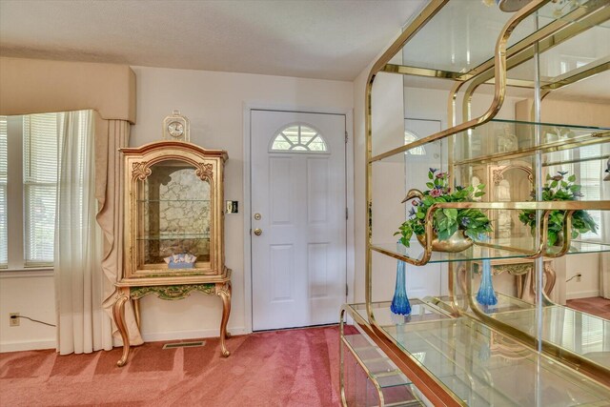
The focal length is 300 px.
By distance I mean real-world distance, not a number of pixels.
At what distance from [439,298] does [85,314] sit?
252 cm

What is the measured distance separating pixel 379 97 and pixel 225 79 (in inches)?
52.9

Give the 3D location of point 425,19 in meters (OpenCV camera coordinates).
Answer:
(0.40, -0.61, 0.99)

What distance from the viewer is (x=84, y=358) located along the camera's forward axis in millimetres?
2205

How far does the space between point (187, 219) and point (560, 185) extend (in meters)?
2.28

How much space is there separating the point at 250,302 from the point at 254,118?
1.62 metres

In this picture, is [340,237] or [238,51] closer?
[238,51]

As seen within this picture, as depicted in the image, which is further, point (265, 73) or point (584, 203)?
point (265, 73)

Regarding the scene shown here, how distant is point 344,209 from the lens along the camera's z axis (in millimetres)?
2783

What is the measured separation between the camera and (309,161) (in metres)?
2.71

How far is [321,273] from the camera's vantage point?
2.74 meters

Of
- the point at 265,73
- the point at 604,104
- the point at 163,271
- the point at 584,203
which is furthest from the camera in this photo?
the point at 265,73

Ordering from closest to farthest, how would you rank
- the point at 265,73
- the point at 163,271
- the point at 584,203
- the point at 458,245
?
the point at 584,203, the point at 458,245, the point at 163,271, the point at 265,73

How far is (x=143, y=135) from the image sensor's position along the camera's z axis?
247 cm

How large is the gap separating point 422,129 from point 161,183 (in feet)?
6.29

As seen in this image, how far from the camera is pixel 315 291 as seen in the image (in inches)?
108

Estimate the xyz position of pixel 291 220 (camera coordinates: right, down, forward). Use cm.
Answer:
(-12, 16, 269)

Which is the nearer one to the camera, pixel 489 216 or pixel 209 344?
pixel 489 216

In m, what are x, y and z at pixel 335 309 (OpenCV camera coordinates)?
(0.29, 0.99, 2.78)

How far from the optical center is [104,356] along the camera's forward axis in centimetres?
224

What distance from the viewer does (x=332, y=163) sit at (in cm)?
275

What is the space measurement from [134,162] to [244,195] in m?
0.86

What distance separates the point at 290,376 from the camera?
197 cm
